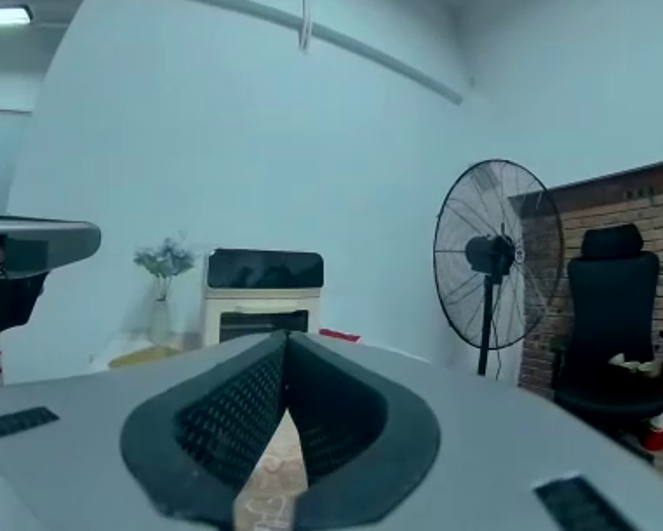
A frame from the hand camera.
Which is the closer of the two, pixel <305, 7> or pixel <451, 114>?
Weighing pixel <305, 7> against pixel <451, 114> for camera distance, the nearer is pixel <305, 7>.
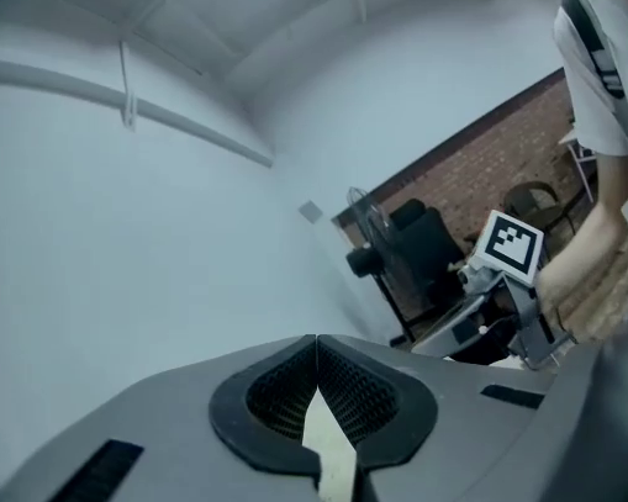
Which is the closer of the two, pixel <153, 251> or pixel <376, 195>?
Weighing pixel <153, 251> against pixel <376, 195> for camera distance, the nearer is pixel <153, 251>.
